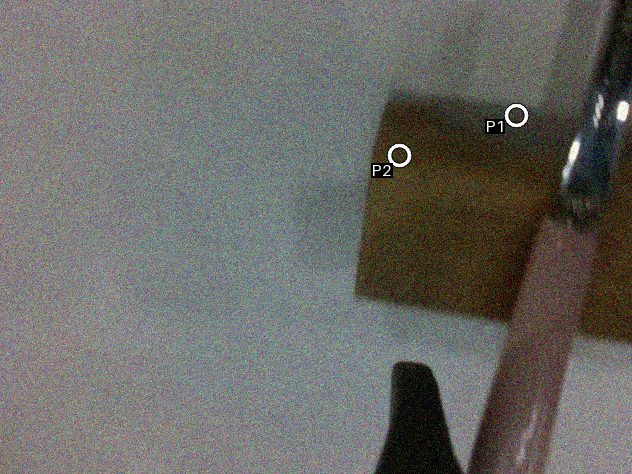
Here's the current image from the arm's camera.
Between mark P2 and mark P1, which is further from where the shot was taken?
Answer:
Mark P1.
